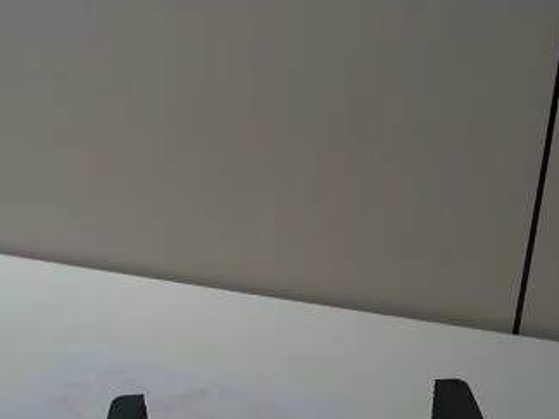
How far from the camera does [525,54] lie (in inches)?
18.18

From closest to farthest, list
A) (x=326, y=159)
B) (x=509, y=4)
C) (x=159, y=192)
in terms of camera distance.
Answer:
(x=509, y=4) → (x=326, y=159) → (x=159, y=192)

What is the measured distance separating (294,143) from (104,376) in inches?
8.75

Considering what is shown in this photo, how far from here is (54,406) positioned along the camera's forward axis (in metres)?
0.432

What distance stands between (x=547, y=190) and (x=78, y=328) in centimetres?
36.5

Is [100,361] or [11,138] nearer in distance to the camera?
[100,361]

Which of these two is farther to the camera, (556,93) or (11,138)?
(11,138)

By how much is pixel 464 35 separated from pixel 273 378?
0.270 meters

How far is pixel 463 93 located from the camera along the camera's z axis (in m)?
0.482

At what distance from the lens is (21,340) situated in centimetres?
50.2

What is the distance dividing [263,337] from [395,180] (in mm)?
157

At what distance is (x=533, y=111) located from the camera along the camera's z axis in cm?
47.3

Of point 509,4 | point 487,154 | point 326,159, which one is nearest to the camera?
point 509,4

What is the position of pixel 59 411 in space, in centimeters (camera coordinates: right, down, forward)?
(-14.0, 12.9, 42.7)

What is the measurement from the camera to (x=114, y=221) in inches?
23.63

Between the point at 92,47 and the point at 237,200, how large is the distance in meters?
0.169

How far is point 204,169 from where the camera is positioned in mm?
558

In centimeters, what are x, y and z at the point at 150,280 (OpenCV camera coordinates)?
(-11.4, 6.3, 60.0)

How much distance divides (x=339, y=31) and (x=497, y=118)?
0.128 m

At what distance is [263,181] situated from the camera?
0.548 m

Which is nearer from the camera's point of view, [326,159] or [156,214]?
[326,159]

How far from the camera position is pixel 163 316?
0.542 m

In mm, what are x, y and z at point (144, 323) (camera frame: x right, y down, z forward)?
(-106, 90, 529)
